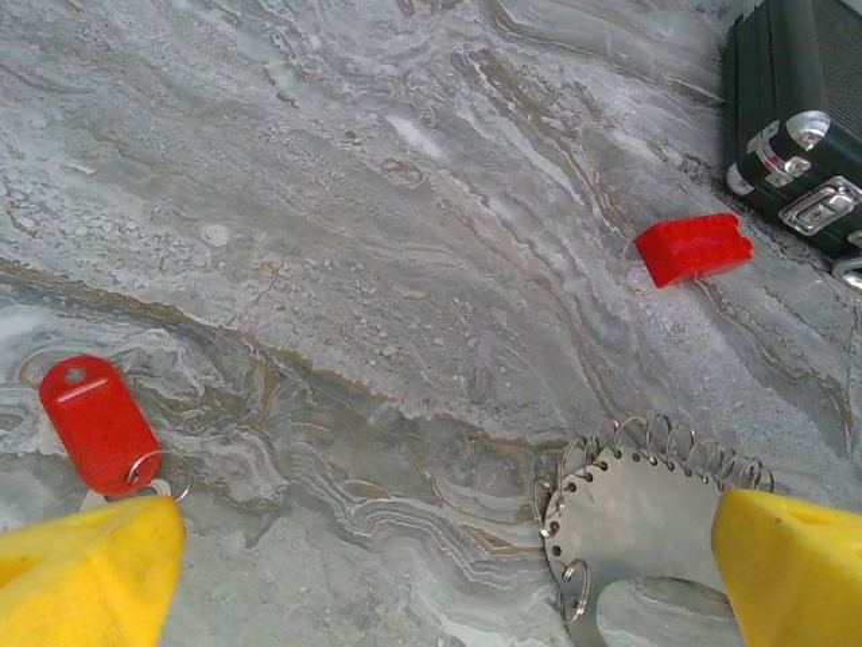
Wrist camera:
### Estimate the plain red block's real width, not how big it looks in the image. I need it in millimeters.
around 34 mm

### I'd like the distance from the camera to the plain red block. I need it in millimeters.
around 286 mm

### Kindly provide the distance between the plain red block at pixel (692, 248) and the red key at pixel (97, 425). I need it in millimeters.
around 283 mm

